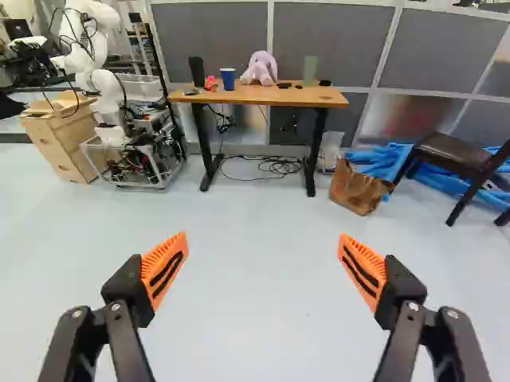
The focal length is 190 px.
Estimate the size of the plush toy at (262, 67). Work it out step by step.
Physical size ≈ 23.2 cm
Edge pixels: (247, 66), (278, 69)
Size in pixels = √((278 - 247)² + (69 - 66)²) = 31 px
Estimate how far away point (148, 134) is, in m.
1.33
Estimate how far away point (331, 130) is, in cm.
176.5
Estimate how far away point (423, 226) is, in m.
1.28
